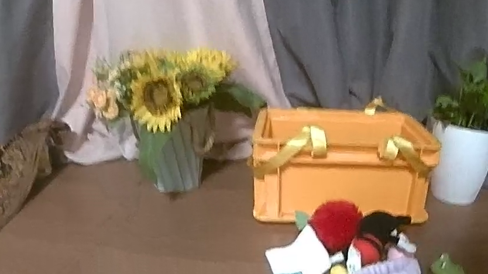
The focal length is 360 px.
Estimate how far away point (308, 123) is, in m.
0.66
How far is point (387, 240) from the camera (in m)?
0.44
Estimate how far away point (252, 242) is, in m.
0.53
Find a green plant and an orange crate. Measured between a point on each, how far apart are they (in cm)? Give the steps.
Green plant: at (477, 106), depth ~ 54.8 cm
Orange crate: at (376, 161), depth ~ 50.8 cm
Difference across the image ~ 23.5 cm
Depth difference = 54.8 - 50.8 = 4.0 cm
Total distance = sqrt(difference across the image**2 + depth difference**2) = sqrt(23.5**2 + 4.0**2) = 23.8 cm
